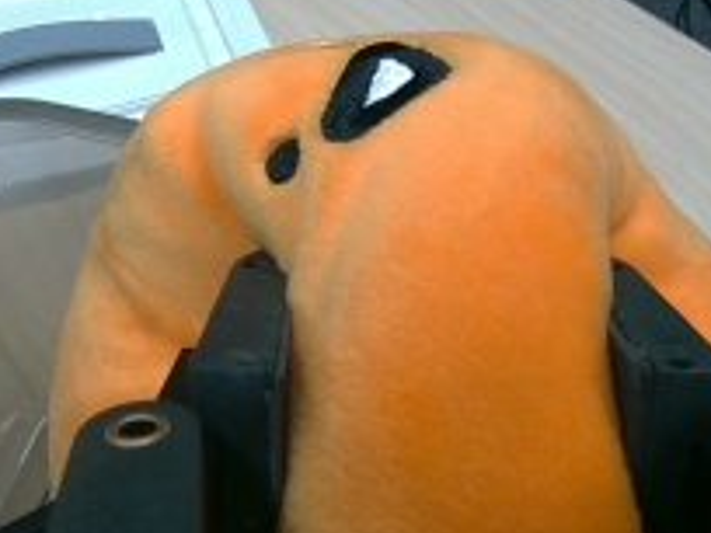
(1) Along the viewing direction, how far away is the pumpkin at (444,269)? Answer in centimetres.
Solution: Roughly 7.7 cm.
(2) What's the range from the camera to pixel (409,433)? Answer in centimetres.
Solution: I'd say 7.4 cm.
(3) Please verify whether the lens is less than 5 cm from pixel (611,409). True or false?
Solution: false
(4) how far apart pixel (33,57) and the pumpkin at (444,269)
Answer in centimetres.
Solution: 37.4 cm
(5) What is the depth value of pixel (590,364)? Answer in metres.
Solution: It's roughly 0.078 m from the lens.
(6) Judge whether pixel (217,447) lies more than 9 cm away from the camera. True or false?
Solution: false
